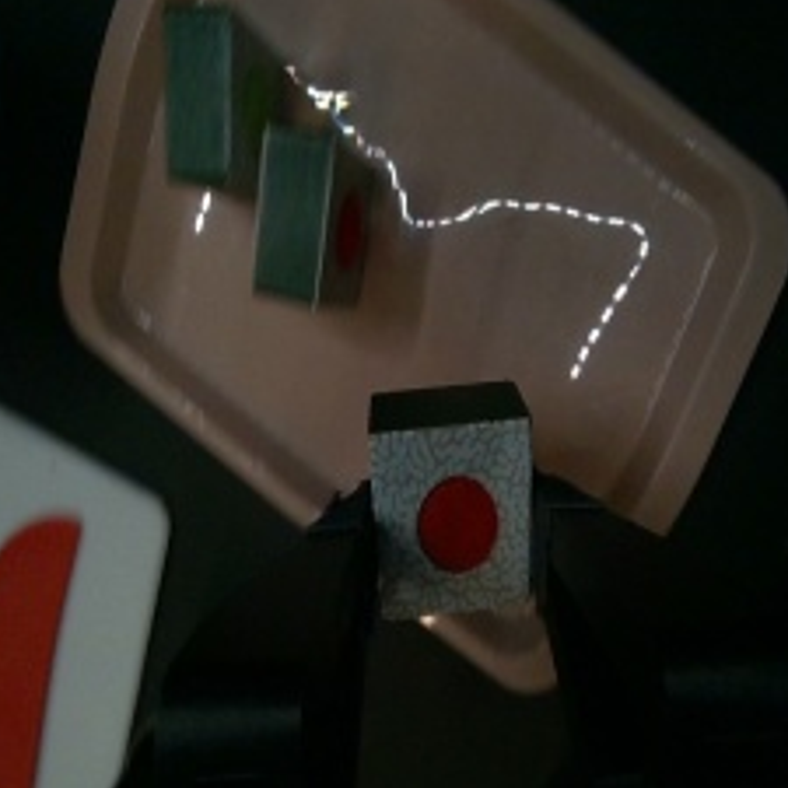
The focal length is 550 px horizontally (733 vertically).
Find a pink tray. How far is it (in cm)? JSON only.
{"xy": [478, 96], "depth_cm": 17.1}
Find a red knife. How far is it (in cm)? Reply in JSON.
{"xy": [22, 593], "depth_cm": 22.9}
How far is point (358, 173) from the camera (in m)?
0.168
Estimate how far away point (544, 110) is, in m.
0.169
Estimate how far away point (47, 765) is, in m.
0.238
